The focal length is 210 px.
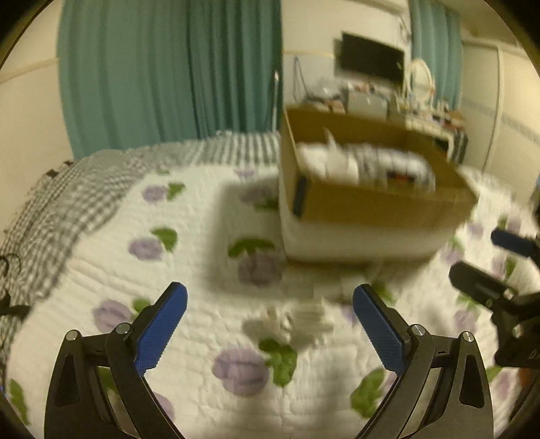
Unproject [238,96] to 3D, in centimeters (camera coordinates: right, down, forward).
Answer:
(-29.4, -129.7, 175.3)

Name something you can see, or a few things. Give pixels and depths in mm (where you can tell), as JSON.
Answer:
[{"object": "grey checked blanket", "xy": [68, 202]}, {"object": "brown cardboard box", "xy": [377, 202], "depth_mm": 129}, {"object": "small white soft toy", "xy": [293, 324], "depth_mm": 144}, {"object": "flowered white quilt", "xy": [189, 270], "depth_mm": 198}]

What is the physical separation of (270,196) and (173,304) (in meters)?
0.215

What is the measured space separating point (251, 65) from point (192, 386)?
2209 millimetres

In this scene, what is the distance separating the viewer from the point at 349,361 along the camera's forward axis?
132mm

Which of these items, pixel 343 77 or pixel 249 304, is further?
pixel 343 77

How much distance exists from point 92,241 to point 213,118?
2.060 m

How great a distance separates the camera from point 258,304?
17.9 cm

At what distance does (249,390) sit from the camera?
12.0 cm

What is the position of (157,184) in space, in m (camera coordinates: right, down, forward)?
(-0.175, -0.068, 0.292)

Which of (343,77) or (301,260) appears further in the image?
(343,77)

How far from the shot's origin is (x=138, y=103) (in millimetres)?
923

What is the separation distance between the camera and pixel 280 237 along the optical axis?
9.17 inches

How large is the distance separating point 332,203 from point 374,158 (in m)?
0.114

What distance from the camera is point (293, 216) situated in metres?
0.156

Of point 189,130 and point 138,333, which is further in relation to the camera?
point 189,130

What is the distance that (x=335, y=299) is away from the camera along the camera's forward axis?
180 millimetres

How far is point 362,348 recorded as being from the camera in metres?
0.139
